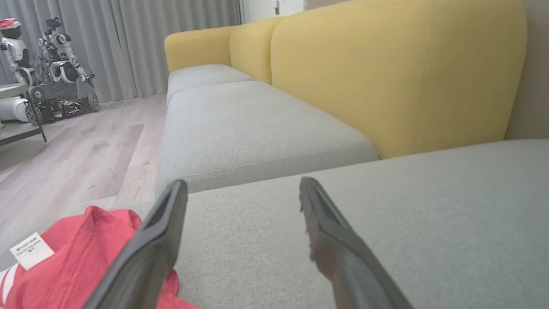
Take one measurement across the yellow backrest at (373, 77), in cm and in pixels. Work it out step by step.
True span ~ 86.1 cm
Opposite edges: (285, 91), (525, 53)
Span in the image = sqrt((525 - 285)**2 + (91 - 53)**2) = 243 px
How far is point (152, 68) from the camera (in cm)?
352.4
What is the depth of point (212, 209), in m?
0.431
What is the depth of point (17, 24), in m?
2.844
